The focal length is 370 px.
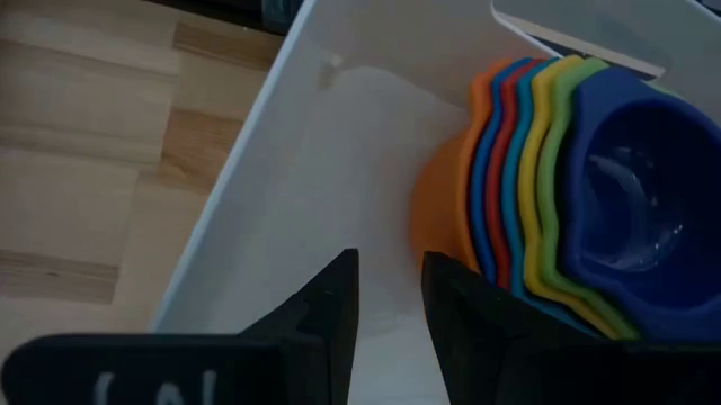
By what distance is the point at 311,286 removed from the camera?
0.262 ft

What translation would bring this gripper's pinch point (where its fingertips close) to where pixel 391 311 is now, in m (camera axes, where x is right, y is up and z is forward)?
(0.001, -0.022, 0.033)

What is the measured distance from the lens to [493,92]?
10.8cm

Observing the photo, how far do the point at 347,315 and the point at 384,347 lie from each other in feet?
0.23

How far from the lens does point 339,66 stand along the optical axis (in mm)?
141

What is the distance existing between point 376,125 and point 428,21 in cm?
4.8

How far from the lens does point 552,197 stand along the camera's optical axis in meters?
0.09

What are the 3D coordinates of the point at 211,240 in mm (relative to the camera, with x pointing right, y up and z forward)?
(-53, -12, 128)

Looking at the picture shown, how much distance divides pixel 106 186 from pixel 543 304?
14.2 cm

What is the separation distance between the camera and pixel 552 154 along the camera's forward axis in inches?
3.76

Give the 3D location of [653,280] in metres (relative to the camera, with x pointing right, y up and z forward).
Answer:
(0.085, -0.022, 0.105)

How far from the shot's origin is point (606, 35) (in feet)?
0.57

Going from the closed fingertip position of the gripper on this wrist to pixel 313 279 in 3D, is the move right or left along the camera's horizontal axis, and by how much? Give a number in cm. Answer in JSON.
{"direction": "left", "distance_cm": 2.1}

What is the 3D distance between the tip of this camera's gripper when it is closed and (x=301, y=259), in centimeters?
4.2

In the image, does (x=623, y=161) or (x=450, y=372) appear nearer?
(x=450, y=372)

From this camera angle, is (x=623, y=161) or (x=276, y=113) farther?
(x=276, y=113)

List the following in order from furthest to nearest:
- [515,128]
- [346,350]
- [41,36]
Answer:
[41,36]
[515,128]
[346,350]

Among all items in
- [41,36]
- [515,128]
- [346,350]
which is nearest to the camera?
[346,350]

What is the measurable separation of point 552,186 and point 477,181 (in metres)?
0.02

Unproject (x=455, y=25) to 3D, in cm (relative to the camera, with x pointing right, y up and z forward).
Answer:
(3.8, 7.4, 14.9)

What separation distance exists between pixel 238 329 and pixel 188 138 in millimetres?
71

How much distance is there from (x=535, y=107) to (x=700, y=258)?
6.5 cm

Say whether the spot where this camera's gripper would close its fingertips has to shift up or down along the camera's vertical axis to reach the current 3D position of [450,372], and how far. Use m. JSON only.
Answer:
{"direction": "down", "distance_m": 0.020}

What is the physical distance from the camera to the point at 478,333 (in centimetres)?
6.9

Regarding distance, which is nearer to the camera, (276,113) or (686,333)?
(686,333)

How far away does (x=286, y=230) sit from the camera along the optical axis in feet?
0.44

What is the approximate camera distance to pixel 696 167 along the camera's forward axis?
10.3 cm
